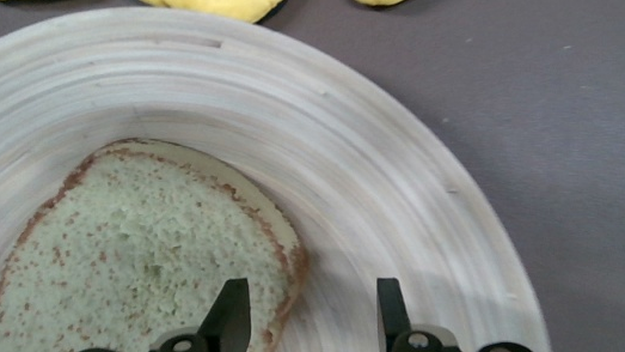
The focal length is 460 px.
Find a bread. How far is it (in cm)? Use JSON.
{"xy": [126, 260], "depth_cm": 17.6}
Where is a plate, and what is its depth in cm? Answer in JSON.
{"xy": [380, 202], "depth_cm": 17.6}
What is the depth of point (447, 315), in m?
0.175
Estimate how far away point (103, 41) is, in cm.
17.7
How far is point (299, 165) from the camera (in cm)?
18.2
